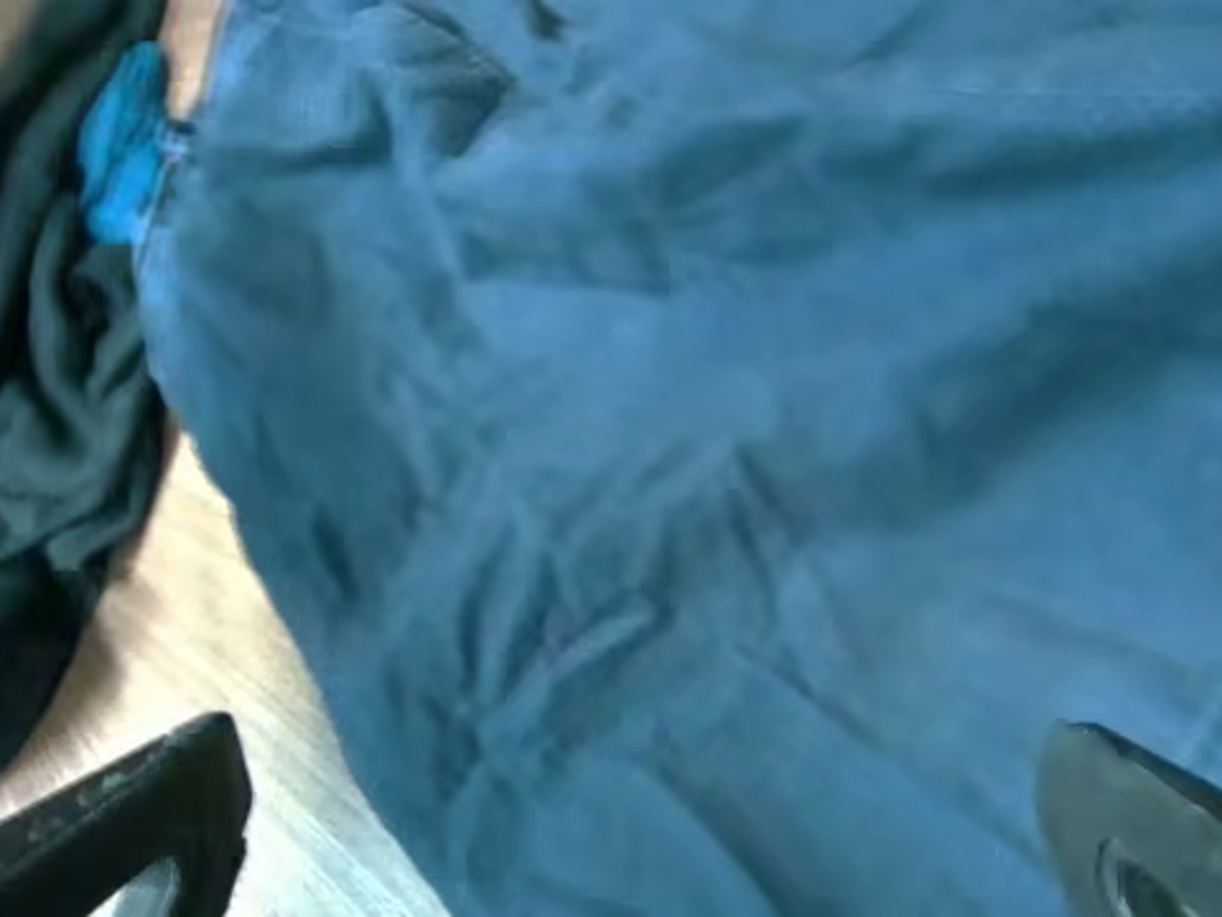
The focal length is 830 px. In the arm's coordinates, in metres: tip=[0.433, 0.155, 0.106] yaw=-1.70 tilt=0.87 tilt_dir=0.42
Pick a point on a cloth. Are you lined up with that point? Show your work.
Cloth: at (818, 373)
Going straight down, the gripper lands at: (928, 726)
Offset right in the picture ≈ -0.018 m
Offset up in the picture ≈ 0.085 m
Picture right, in the arm's axes = (cos(yaw), sin(yaw)) = (cos(-1.70), sin(-1.70)) = (-0.129, -0.992)
Picture up, in the arm's axes = (-sin(yaw), cos(yaw)) = (0.992, -0.129)
Move = offset right × picture right + offset up × picture up = -0.018 × (-0.129, -0.992) + 0.085 × (0.992, -0.129) = (0.087, 0.007) m
Target = tip + move = (0.433, 0.155) + (0.087, 0.007) = (0.520, 0.162) m
Length of the move = √(0.087² + 0.007²) = 0.087 m
Lined up (within 0.02 m)? 0.087 ≥ 0.02, so no
